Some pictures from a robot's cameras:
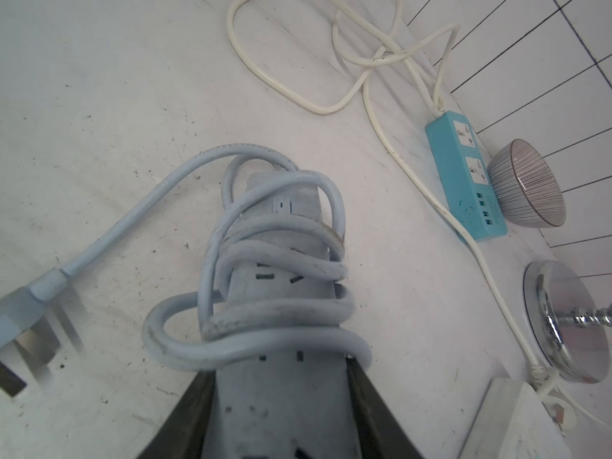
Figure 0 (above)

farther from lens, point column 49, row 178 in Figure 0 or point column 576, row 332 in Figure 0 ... point column 576, row 332 in Figure 0
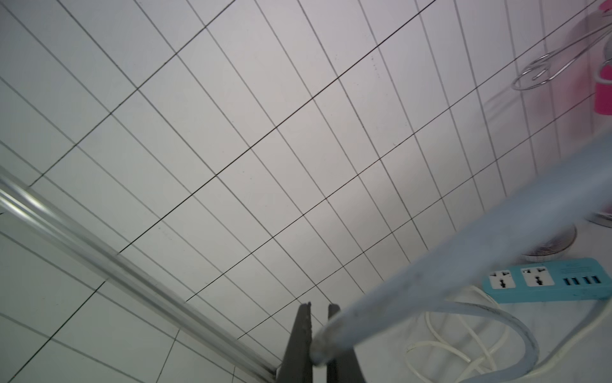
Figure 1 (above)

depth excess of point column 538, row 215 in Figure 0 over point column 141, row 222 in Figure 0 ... 6.7 in
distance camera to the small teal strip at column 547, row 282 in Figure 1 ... 13.6 in
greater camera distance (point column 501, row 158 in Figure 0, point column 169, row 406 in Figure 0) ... point column 501, row 158 in Figure 0
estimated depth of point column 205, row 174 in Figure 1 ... 14.3 in
